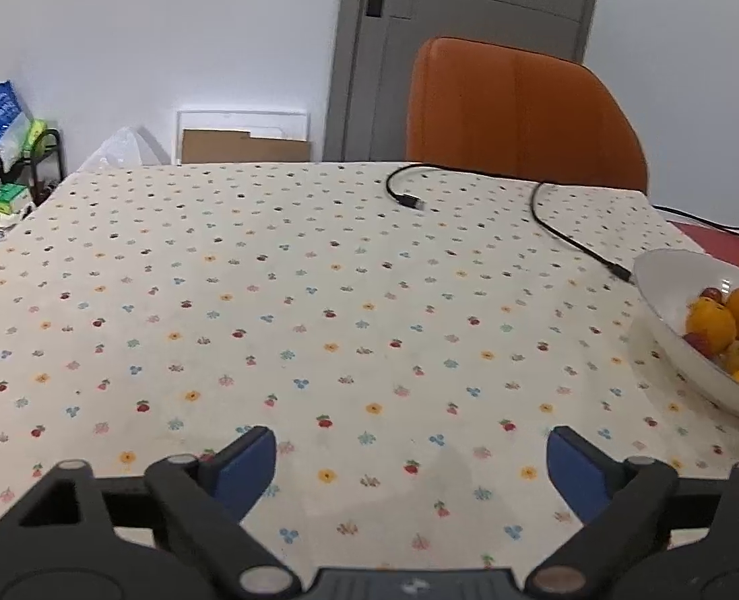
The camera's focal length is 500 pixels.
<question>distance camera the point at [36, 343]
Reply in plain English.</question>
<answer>Maybe 24.7 cm.</answer>
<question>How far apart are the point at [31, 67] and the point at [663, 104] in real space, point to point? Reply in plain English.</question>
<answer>My estimate is 211.1 cm.</answer>
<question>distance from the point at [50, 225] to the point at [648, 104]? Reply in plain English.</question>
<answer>approx 150.2 cm</answer>
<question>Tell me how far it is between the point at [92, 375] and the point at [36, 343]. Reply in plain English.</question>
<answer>approx 5.3 cm</answer>
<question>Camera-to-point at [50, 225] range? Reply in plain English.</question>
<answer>I'd estimate 36.9 cm.</answer>
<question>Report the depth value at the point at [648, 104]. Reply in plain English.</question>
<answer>Roughly 124.9 cm.</answer>
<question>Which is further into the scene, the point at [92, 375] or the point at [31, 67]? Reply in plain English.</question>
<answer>The point at [31, 67] is the more distant one.</answer>
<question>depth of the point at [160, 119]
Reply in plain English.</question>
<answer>Roughly 158.0 cm.</answer>
